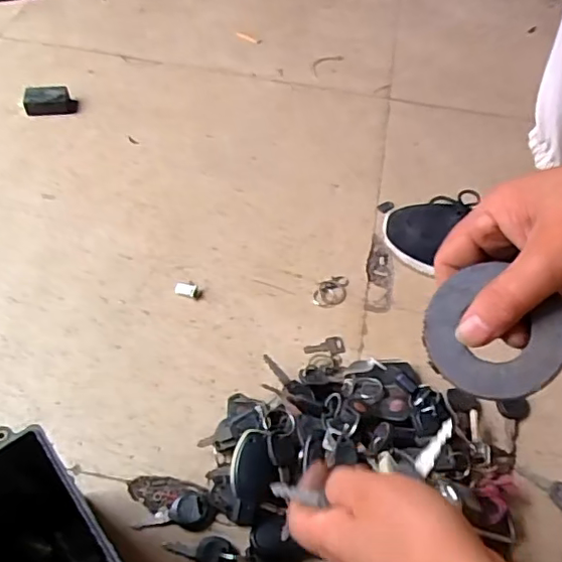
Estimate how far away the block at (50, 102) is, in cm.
75.5
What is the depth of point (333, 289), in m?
0.614
